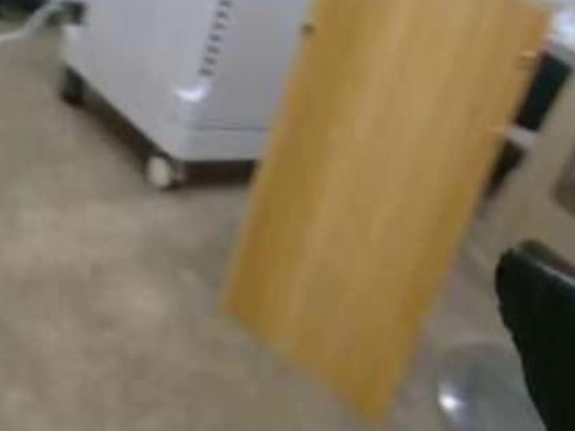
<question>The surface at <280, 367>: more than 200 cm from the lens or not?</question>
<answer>No</answer>
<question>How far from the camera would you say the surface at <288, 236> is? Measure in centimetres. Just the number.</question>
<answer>84.1</answer>
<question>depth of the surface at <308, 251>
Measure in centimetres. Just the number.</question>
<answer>83.6</answer>
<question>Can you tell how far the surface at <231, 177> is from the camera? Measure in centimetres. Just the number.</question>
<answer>128.5</answer>
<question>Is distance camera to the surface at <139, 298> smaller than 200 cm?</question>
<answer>Yes</answer>
